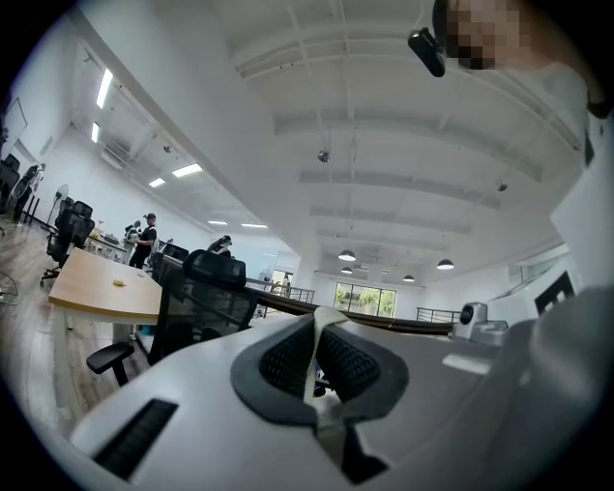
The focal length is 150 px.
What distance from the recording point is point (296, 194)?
3.801 metres

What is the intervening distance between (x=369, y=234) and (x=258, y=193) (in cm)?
424.0

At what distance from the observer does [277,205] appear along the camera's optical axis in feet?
10.068

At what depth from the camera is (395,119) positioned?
5.640ft

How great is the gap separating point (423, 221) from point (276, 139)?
4.704m

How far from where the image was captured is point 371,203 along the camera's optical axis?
3.880m

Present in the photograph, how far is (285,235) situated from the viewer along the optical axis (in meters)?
3.806

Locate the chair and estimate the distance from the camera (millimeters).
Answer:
[206, 299], 667 millimeters

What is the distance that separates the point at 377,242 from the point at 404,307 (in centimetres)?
383.1

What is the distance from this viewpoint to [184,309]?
599 mm

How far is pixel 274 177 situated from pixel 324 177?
54.22 inches

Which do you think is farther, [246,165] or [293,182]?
[293,182]

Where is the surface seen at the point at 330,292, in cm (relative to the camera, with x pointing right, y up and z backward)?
(99.8, -203.3, -610.6)

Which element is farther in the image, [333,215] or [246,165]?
[333,215]

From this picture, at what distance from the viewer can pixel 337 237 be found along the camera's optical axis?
17.865 feet

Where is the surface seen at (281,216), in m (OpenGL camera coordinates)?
(-0.594, 0.697, -3.379)

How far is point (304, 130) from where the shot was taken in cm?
223.9

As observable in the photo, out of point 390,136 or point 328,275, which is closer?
point 390,136
